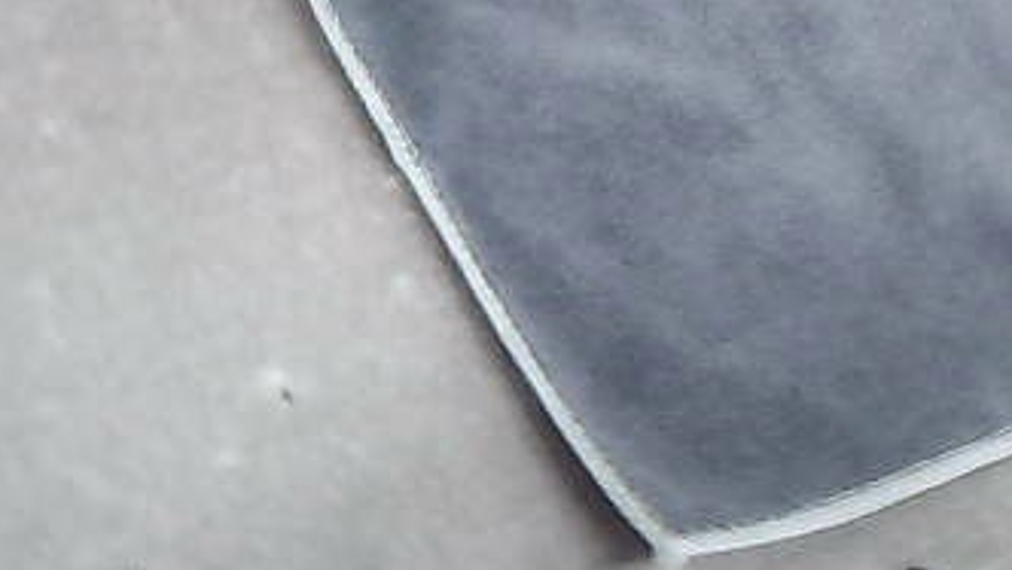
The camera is 302mm above the floor.
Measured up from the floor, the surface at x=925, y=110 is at 0mm.
